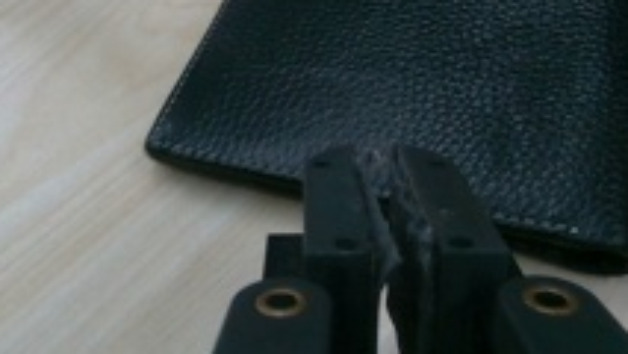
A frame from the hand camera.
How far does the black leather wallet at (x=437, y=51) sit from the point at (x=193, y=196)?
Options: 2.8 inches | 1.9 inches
2.8 inches
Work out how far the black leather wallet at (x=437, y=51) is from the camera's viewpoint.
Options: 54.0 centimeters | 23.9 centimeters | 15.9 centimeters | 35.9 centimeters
15.9 centimeters
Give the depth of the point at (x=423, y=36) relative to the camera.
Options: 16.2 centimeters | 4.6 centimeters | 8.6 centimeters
16.2 centimeters
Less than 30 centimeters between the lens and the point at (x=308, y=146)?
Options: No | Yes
Yes
